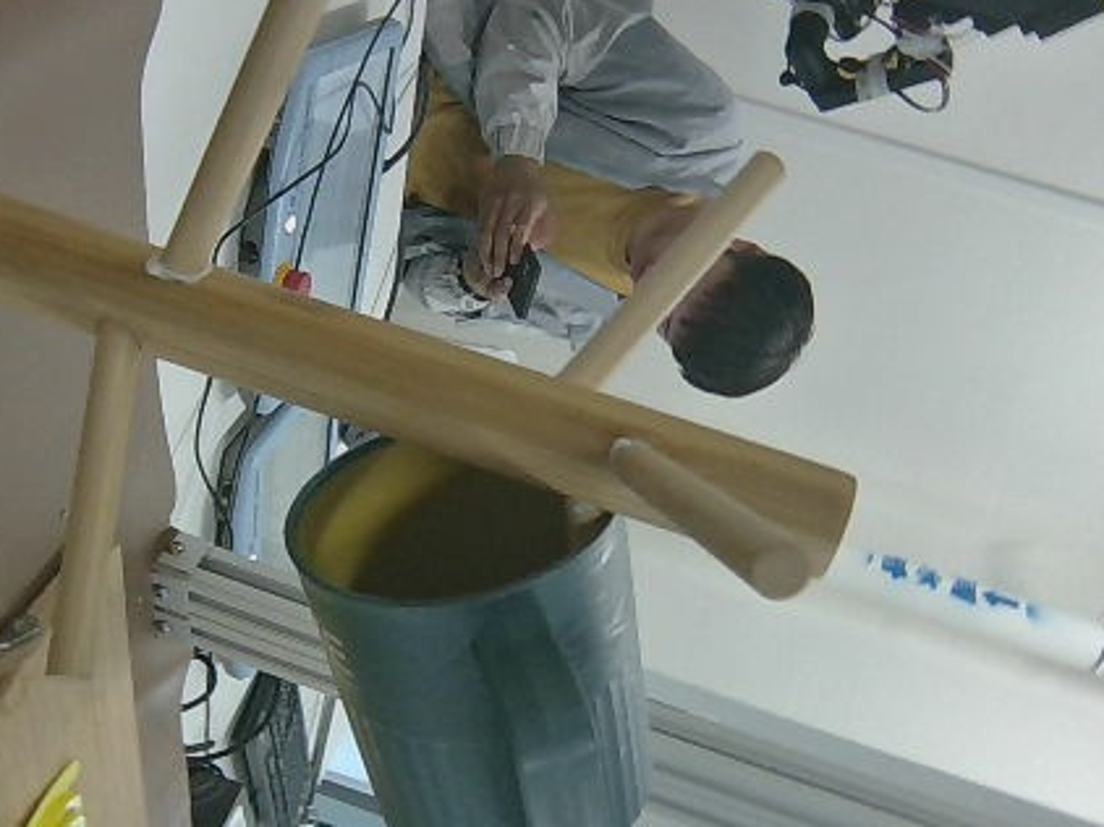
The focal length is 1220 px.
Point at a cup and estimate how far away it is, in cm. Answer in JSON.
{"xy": [480, 679], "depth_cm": 26.7}
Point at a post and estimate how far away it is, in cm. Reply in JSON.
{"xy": [255, 328], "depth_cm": 26.7}
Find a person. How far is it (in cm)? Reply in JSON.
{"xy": [595, 132], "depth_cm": 173.0}
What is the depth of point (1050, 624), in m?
2.66
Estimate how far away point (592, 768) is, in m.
0.25
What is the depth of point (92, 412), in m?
0.27
